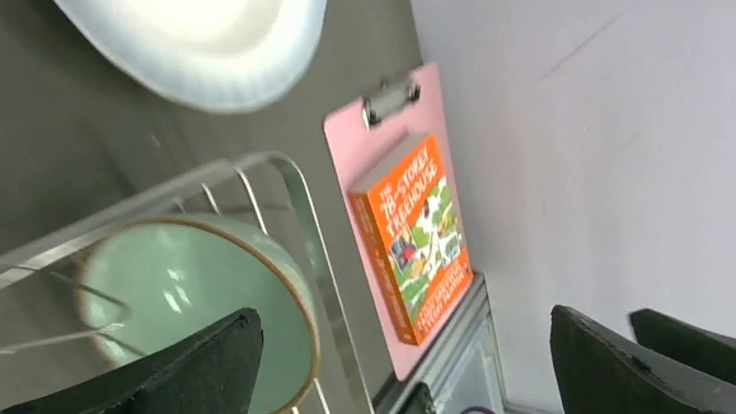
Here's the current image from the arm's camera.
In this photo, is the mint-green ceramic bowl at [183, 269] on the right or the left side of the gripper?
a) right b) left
b)
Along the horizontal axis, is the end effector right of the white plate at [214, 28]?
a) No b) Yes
b)
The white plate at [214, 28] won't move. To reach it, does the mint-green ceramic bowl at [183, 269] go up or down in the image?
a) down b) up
b)
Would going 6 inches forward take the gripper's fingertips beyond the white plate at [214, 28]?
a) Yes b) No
b)
